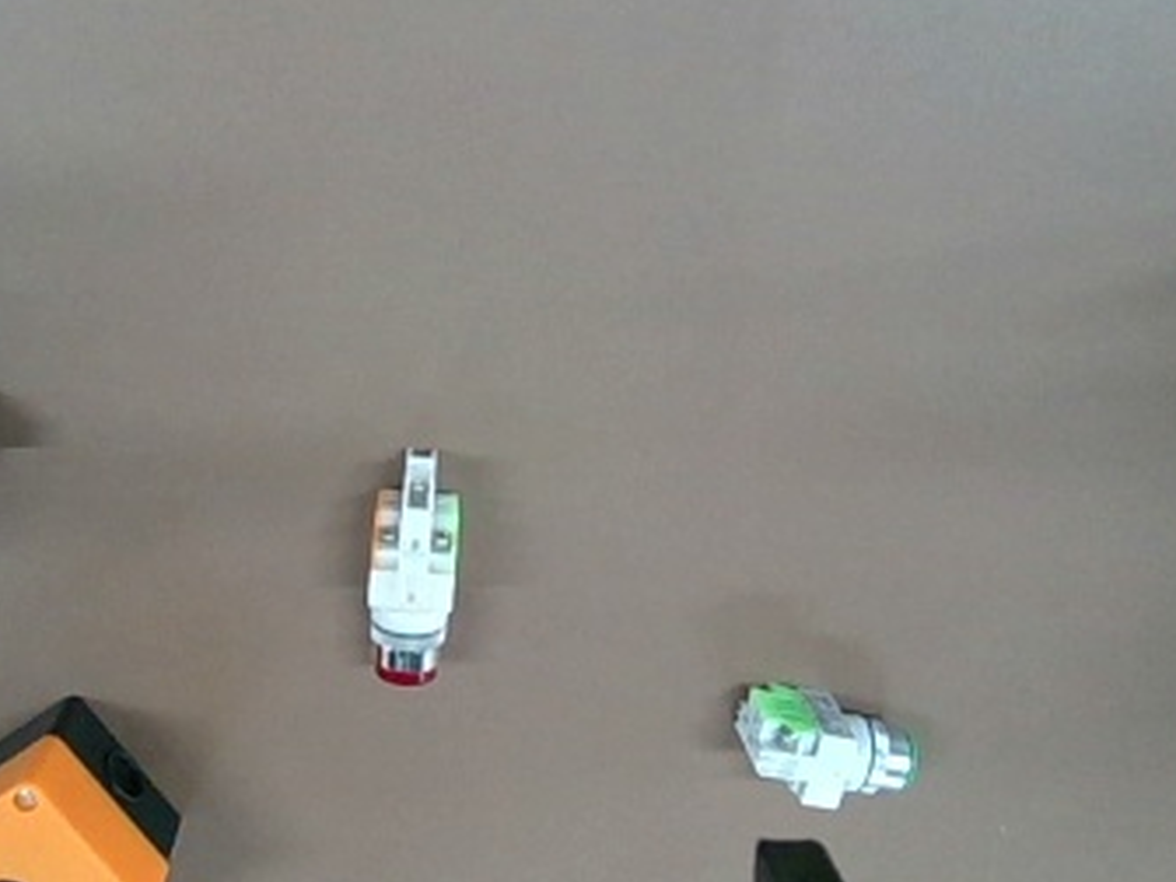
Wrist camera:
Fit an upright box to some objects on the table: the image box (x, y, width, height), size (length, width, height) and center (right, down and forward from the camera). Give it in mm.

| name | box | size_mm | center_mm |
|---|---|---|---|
| white electrical connector | [368, 448, 94, 238] | [83, 31, 34] | [-64, 45, 492] |
| white electrical connector | [735, 682, 185, 126] | [65, 31, 36] | [89, 114, 534] |

